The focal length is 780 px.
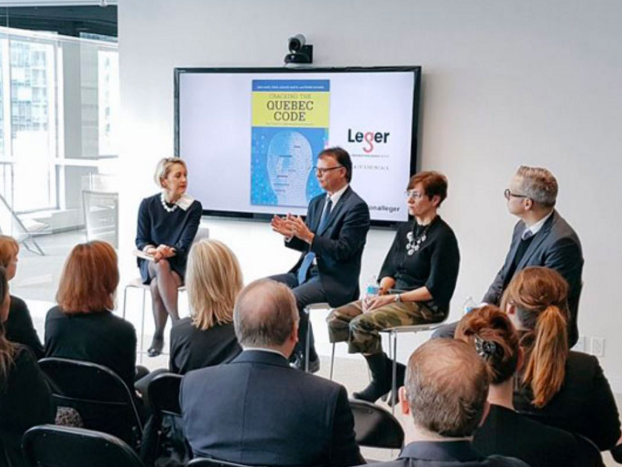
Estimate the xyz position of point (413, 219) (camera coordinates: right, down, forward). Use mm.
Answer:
(560, -74, 4279)

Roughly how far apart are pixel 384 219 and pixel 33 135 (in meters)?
3.32

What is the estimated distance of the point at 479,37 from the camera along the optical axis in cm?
487

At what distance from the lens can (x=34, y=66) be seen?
667 centimetres

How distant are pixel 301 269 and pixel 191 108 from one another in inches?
68.1

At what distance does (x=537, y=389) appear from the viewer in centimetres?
237

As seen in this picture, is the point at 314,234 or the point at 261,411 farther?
the point at 314,234

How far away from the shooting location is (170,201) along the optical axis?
5.03 metres

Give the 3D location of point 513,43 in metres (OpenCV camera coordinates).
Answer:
(1.24, -1.16, 4.80)

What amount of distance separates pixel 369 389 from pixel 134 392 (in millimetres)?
1740

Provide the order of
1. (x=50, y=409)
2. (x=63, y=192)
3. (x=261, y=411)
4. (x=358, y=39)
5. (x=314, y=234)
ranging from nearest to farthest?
(x=261, y=411) → (x=50, y=409) → (x=314, y=234) → (x=358, y=39) → (x=63, y=192)

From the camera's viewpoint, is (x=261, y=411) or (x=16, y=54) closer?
(x=261, y=411)

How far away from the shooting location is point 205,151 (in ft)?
18.4

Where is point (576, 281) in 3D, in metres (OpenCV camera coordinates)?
(1.23, 0.22, 3.63)

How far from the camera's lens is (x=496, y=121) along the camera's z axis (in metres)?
4.90

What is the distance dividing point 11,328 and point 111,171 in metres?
3.46

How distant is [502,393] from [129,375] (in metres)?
1.55

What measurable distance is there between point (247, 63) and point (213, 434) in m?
3.77

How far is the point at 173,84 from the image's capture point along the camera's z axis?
5.68 metres

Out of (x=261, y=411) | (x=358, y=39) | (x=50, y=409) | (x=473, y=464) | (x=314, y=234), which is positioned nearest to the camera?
(x=473, y=464)

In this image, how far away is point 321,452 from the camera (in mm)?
2090

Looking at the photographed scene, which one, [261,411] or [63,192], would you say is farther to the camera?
[63,192]

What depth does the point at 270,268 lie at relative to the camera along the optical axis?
5.59m
